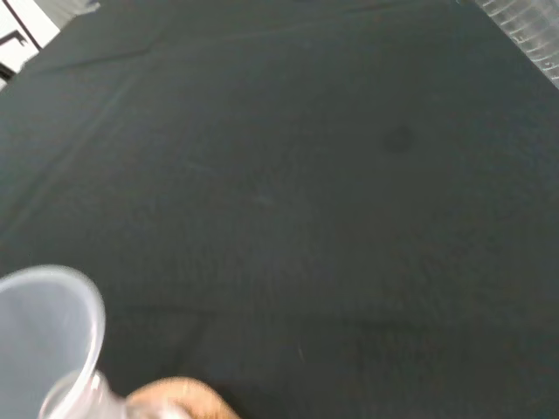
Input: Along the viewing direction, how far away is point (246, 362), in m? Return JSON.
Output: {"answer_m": 0.297}
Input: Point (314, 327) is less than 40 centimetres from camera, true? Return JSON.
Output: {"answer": true}
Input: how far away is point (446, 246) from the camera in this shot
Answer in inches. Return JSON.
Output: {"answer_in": 12.0}
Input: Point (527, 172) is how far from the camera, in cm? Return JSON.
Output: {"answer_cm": 32.4}
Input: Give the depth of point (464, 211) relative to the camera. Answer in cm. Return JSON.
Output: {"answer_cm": 31.9}
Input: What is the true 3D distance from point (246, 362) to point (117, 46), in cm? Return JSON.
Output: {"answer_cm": 53.2}
